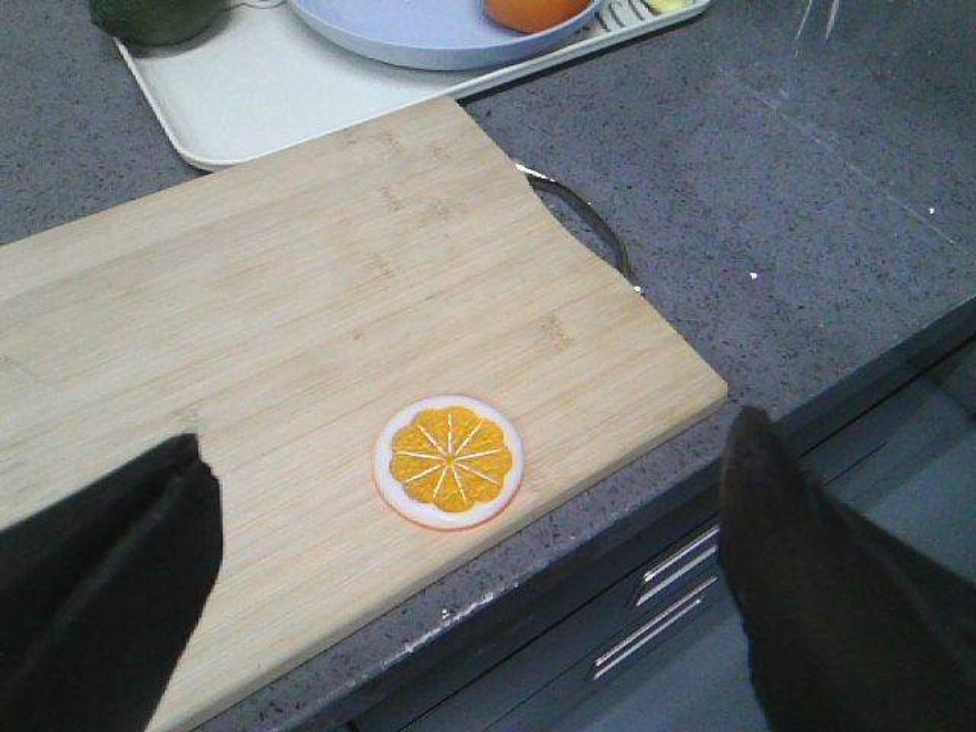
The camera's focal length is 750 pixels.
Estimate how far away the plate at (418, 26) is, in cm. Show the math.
Real size ≈ 15.3 cm
Edge pixels: (322, 35), (571, 35)
Size in pixels = 571 − 322 = 249 px
Distance = focal length × real size / size in pixels = 750 × 15.3 / 249 = 46.1 cm
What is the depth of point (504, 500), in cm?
27.9
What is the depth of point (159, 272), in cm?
34.3
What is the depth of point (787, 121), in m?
0.453
